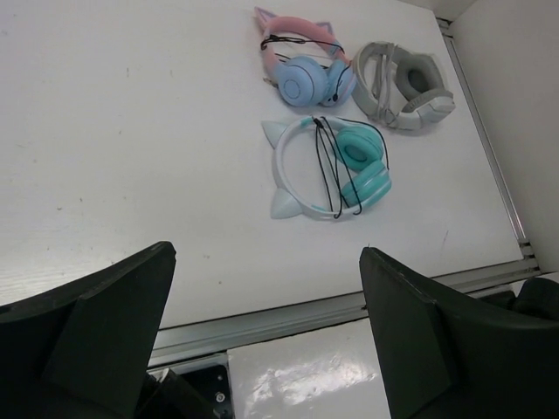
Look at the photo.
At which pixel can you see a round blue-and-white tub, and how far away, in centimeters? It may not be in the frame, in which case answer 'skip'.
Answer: skip
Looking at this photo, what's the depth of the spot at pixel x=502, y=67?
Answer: 87.0 centimeters
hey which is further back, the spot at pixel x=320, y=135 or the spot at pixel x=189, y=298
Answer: the spot at pixel x=320, y=135
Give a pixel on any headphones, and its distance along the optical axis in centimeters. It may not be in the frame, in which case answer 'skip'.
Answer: x=327, y=168, 60.5 centimeters
